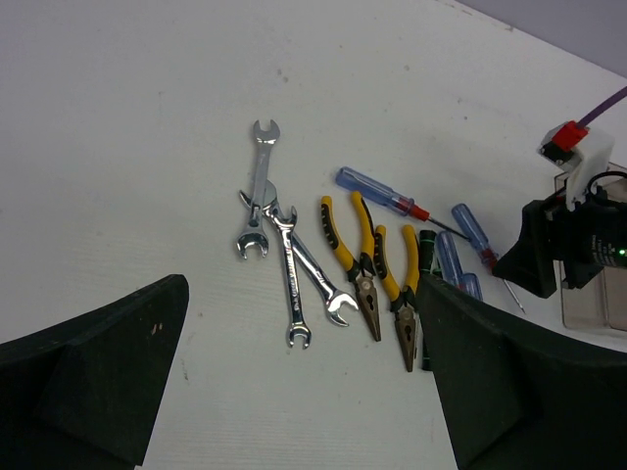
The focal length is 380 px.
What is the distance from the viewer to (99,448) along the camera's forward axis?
0.090 meters

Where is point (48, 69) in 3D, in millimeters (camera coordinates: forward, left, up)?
(360, 255, 163)

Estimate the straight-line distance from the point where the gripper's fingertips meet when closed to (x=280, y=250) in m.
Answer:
0.245

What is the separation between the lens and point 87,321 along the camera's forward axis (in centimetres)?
9.6

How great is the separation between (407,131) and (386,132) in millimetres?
31

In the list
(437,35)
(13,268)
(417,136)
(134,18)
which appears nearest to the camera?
(13,268)

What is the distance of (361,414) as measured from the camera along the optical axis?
1.244 feet

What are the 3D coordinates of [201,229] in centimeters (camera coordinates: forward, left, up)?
(37.1, 11.1, 1.1)

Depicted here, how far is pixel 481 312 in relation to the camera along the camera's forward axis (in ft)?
0.329

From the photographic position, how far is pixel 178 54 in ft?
1.338

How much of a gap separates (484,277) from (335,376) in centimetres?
22.8

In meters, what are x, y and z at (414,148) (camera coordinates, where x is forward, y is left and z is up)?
(0.484, -0.125, 0.117)

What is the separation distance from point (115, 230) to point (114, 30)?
0.703 feet

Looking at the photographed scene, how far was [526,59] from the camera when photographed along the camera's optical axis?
23.98 inches

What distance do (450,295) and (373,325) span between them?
0.957ft

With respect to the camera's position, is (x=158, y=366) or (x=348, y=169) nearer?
(x=158, y=366)

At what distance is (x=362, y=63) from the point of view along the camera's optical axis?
491 mm

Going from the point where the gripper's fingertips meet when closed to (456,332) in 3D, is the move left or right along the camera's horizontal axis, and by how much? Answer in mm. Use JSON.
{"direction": "right", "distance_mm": 46}

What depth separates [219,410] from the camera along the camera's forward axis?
0.338 m

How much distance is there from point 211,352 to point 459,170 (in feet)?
1.236

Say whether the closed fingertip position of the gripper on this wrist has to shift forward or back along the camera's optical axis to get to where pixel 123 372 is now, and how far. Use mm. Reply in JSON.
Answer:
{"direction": "back", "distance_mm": 48}

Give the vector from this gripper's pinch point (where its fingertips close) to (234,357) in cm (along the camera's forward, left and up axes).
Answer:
(20.3, 6.9, -9.2)

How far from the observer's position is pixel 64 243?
0.329 meters

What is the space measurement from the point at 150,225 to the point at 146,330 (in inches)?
10.48

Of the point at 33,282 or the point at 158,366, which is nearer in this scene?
the point at 158,366

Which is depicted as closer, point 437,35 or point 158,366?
point 158,366

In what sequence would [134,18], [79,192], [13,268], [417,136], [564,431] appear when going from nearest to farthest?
[564,431] < [13,268] < [79,192] < [134,18] < [417,136]
